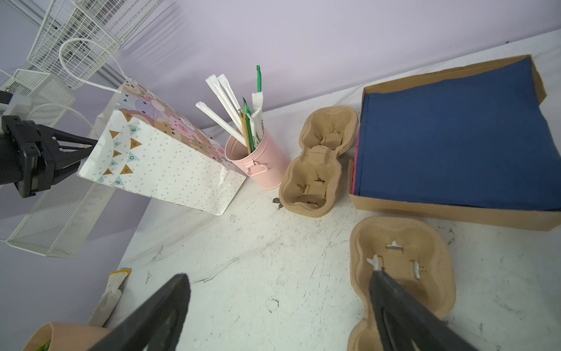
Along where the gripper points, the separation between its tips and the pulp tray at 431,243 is 10.7 cm.
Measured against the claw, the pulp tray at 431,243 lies right.
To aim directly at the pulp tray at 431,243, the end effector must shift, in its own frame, down.
